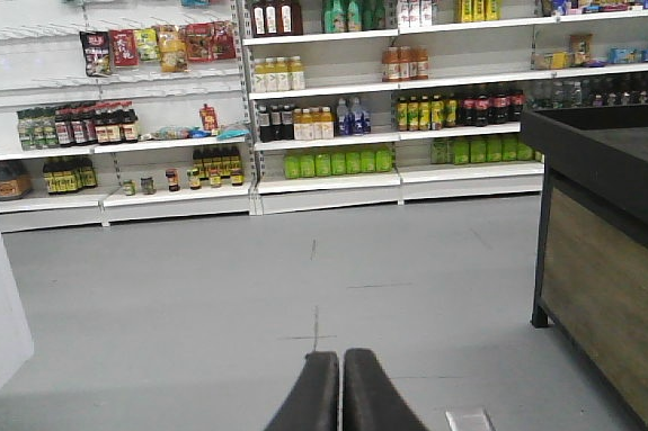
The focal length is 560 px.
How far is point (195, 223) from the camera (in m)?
3.424
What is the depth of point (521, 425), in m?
1.516
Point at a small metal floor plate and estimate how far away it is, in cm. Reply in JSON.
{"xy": [470, 422], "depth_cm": 154.1}
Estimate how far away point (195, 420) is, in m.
1.632
